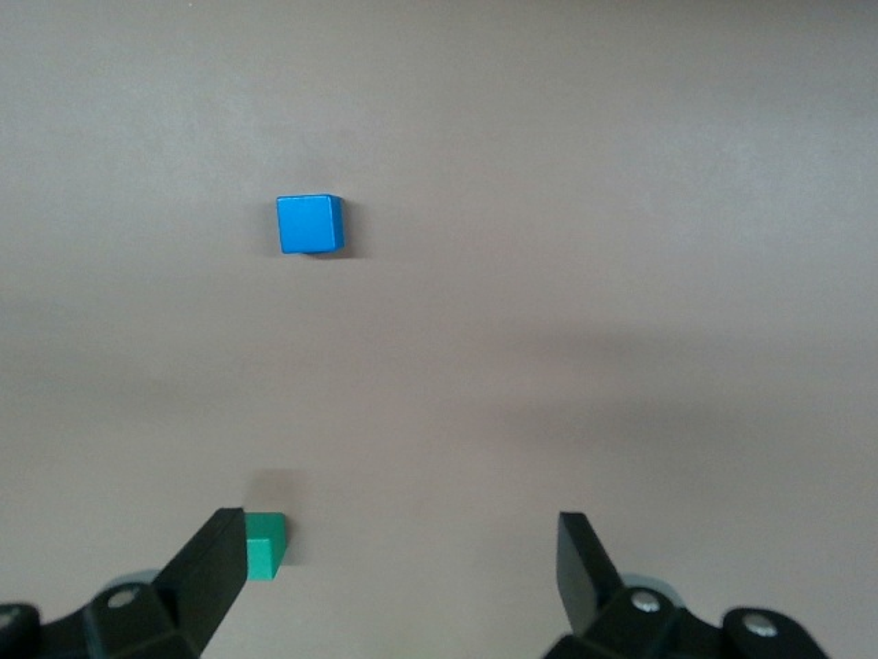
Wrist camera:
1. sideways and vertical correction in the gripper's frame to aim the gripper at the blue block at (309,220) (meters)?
It's 0.104 m left and 0.122 m up in the gripper's frame.
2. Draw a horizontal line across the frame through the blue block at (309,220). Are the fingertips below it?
Yes.
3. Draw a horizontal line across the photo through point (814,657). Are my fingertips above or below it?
The fingertips appear above point (814,657) in the photo.
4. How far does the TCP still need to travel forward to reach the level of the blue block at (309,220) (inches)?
Around 12.8 in to go.
